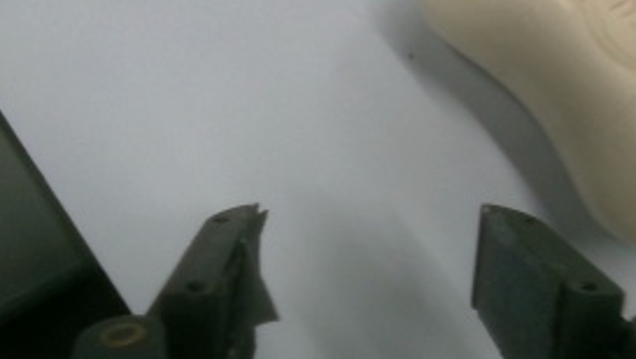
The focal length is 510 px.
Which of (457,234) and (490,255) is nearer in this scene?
(490,255)

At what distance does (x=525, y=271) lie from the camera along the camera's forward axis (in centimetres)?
8.0

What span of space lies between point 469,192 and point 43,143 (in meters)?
0.115

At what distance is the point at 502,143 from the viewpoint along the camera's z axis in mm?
140

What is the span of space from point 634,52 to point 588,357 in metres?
0.074

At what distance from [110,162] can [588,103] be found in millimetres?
119

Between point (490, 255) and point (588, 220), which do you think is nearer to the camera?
point (490, 255)

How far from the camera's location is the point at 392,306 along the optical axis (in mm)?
132

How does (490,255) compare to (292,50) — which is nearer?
(490,255)

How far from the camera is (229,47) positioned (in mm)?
143

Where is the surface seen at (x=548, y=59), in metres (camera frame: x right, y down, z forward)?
(0.052, -0.027, 0.116)

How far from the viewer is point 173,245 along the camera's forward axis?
13.3cm

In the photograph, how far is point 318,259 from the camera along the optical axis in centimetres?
13.3

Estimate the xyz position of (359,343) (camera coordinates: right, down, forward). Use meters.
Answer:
(0.011, 0.043, 0.130)

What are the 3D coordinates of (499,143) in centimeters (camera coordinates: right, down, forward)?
(5.0, -1.0, 14.0)

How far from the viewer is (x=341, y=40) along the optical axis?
0.144m

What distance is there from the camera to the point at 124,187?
13.5 cm

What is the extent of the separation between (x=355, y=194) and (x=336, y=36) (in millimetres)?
45

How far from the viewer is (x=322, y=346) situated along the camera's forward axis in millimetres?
130

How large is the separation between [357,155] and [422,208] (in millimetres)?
23

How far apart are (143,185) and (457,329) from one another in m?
0.092
